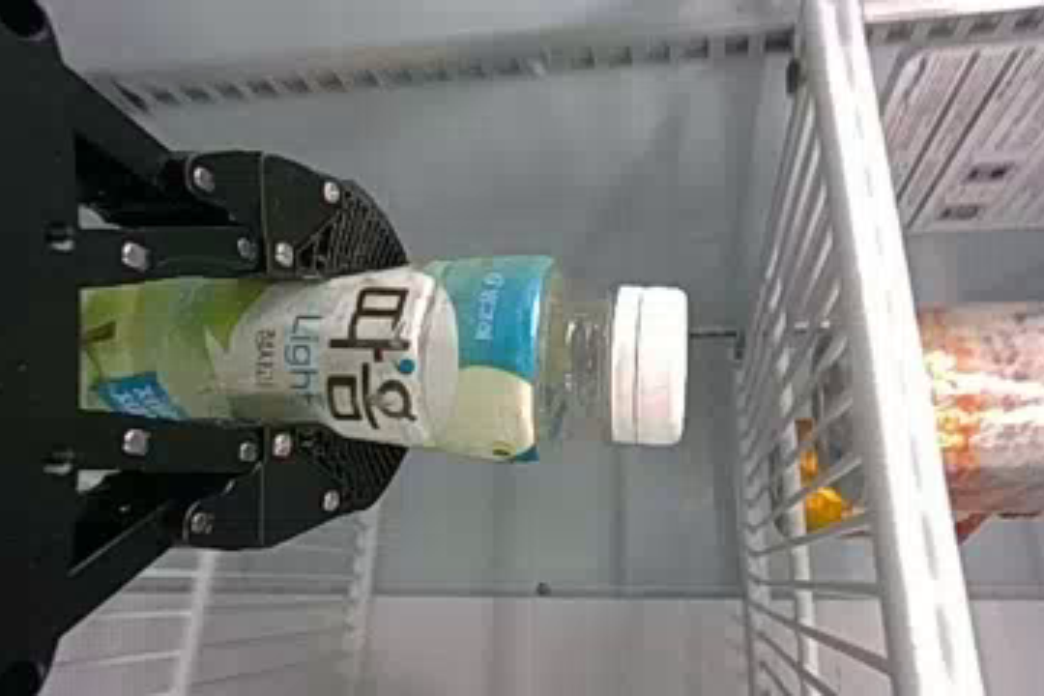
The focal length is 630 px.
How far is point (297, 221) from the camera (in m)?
0.14
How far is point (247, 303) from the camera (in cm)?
15.0
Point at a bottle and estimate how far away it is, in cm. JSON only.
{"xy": [453, 355], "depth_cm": 14.1}
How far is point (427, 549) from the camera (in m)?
0.49
